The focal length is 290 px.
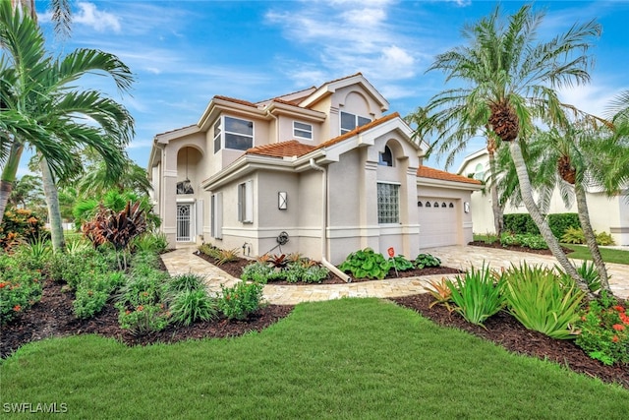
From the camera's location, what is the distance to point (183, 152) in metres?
18.3

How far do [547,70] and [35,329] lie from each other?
1177 cm

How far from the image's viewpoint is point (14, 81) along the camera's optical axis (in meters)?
5.72

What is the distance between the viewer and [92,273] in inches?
272

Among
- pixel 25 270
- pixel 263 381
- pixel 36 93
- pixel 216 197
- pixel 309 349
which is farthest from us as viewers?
pixel 216 197

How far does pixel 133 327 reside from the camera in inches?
180

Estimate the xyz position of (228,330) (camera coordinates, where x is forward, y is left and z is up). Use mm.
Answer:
(4832, 1410, -1966)

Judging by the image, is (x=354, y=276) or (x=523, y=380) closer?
(x=523, y=380)

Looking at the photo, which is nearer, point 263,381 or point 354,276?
point 263,381

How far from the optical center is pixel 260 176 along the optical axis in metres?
9.85

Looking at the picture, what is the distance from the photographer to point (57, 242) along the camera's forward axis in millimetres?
10070

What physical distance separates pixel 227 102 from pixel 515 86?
1134 cm

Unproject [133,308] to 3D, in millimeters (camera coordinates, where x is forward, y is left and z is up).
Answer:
(5531, 3403, -1844)

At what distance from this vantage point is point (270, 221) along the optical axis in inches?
395

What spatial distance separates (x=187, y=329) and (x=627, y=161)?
9421mm

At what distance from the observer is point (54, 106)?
6.22 metres

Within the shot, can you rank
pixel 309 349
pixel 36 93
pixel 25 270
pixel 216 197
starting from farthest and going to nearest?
pixel 216 197, pixel 25 270, pixel 36 93, pixel 309 349

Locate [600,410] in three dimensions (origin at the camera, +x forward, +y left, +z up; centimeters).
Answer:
(284, -276, -193)

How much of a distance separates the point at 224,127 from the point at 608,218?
22694 millimetres

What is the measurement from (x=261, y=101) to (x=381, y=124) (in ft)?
34.2

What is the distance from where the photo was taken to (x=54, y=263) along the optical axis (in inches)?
313

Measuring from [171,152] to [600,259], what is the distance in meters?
17.2

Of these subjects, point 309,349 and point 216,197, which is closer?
point 309,349
